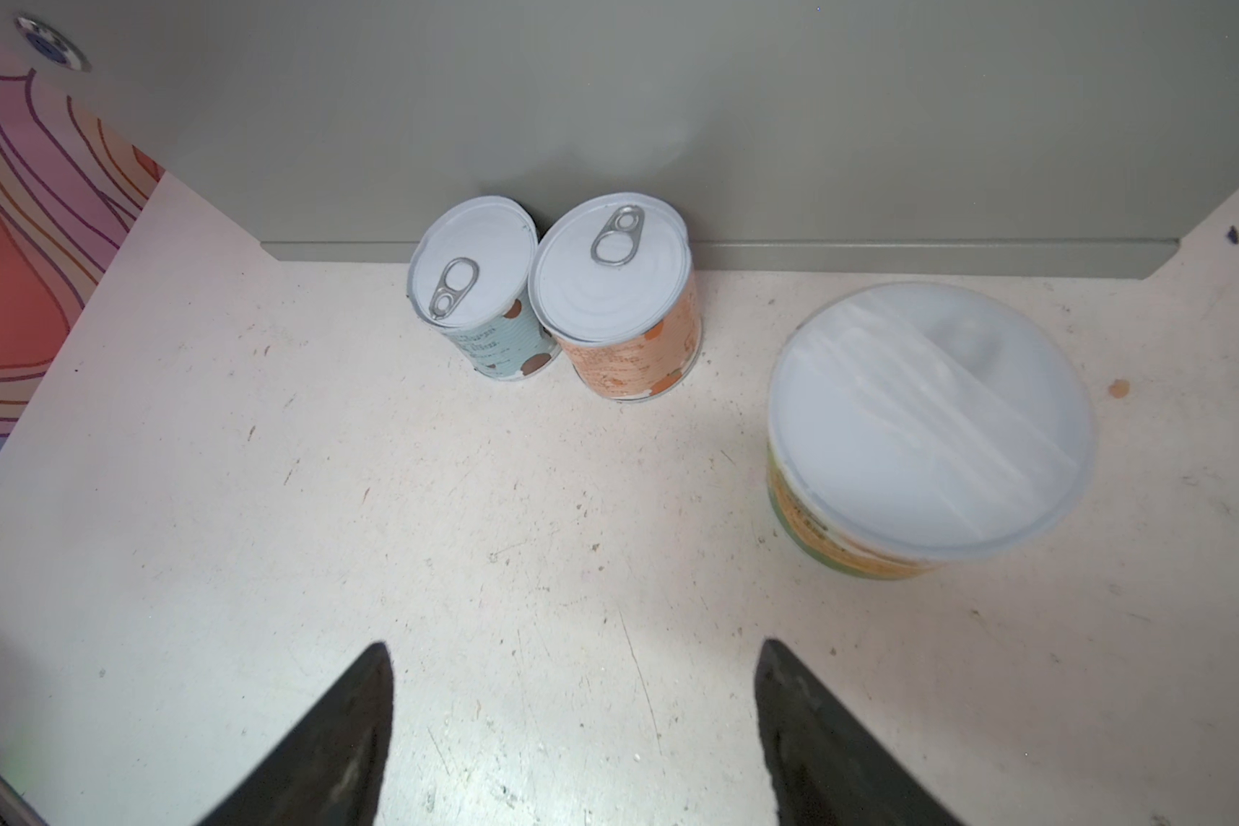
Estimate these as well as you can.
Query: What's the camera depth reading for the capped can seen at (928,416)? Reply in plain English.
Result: The camera is 13.1 cm from the capped can seen at (928,416).
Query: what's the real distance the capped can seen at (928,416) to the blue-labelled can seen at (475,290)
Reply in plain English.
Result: 18.8 cm or so.
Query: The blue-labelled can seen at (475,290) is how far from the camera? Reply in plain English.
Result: 24.2 cm from the camera.
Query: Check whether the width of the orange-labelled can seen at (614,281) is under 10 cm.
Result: yes
